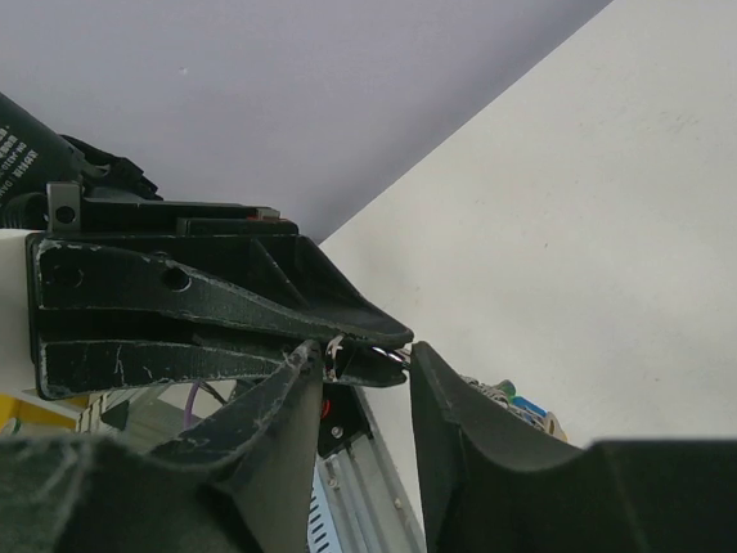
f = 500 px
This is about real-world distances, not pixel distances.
The segment joining the spot at x=189, y=40 and the spot at x=441, y=479 has a length of 699 millimetres.
Seen from the camera, the spot at x=489, y=160 lies further off than the spot at x=441, y=479 by about 619 millimetres.
The distance from the camera to the spot at x=566, y=10 is 782 millimetres.
